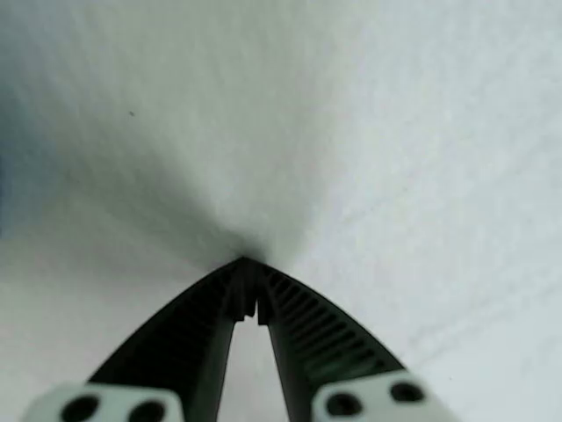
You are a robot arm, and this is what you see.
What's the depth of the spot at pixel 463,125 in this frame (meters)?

The camera is 0.123 m from the spot at pixel 463,125.

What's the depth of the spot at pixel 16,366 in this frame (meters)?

The camera is 0.166 m from the spot at pixel 16,366.

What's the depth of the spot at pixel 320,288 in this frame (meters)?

The camera is 0.155 m from the spot at pixel 320,288.

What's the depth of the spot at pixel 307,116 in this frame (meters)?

The camera is 0.118 m from the spot at pixel 307,116.

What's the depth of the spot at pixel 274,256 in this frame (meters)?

The camera is 0.145 m from the spot at pixel 274,256.

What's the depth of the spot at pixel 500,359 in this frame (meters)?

The camera is 0.186 m from the spot at pixel 500,359.

